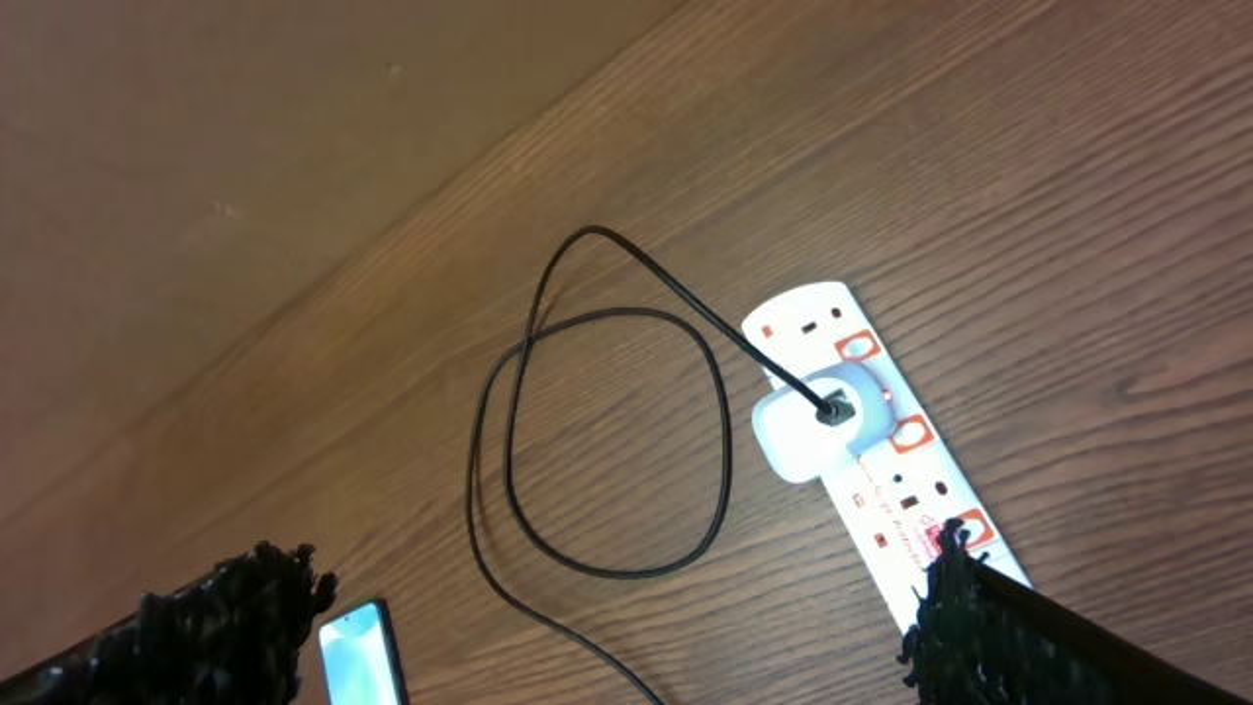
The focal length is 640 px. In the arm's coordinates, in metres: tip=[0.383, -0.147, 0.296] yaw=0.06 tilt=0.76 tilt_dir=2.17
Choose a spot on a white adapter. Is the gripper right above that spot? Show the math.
White adapter: at (876, 453)
Going straight down, the gripper lands at: (849, 513)
Error right in the picture ≈ 0.016 m
Error up in the picture ≈ 0.032 m
Picture right, in the arm's axes = (cos(yaw), sin(yaw)) = (cos(0.06), sin(0.06)) = (0.998, 0.060)
Picture up, in the arm's axes = (-sin(yaw), cos(yaw)) = (-0.060, 0.998)
Move = error right × picture right + error up × picture up = 0.016 × (0.998, 0.060) + 0.032 × (-0.060, 0.998) = (0.014, 0.033) m
Target = tip + move = (0.383, -0.147) + (0.014, 0.033) = (0.397, -0.114) m
Distance to move = √(0.014² + 0.033²) = 0.036 m
Lined up (within 0.02 m)? 0.036 ≥ 0.02, so no
